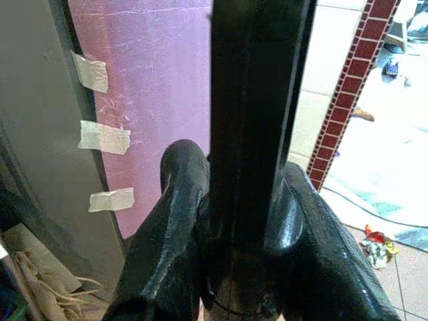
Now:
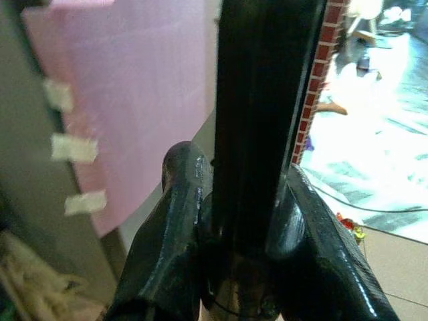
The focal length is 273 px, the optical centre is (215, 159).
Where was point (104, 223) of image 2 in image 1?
[129, 223]
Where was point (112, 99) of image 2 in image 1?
[149, 84]
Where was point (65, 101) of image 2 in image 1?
[98, 81]
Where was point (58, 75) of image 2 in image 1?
[93, 48]
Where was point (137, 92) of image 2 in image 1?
[174, 79]
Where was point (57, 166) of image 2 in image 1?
[83, 157]
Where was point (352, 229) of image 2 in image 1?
[383, 243]
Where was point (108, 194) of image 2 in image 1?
[137, 192]
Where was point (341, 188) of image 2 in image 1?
[369, 198]
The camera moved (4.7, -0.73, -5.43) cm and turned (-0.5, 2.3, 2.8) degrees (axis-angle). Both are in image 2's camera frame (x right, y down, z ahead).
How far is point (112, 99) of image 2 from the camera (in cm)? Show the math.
Same point in image 1: (149, 84)
Lens distortion: small
Corrected for the turn = (149, 84) rotated by (0.5, -2.3, -2.8) degrees = (133, 84)
Parallax in x = 133 - 112 = 21 px
Pixels from centre = 133 - 215 = -82 px
Depth = (focal length * move right - pixels from centre * move ahead) / parallax = (273 * 4.7 - (-82) * (-5.43)) / 21 = (1283.1 - 445.26) / 21 = 837.84 / 21 = 39.9 cm
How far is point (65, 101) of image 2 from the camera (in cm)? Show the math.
Same point in image 1: (98, 81)
Lens distortion: small
Corrected for the turn = (98, 81) rotated by (0.5, -2.3, -2.8) degrees = (81, 83)
Parallax in y = 83 - 101 = -18 px
Pixels from centre = 83 - 159 = -76 px
Depth = (focal length * move down - pixels from centre * move ahead) / parallax = (273 * (-0.73) - (-76) * (-5.43)) / (-18) = (-199.29 - 412.68) / (-18) = -611.97 / (-18) = 34.0 cm
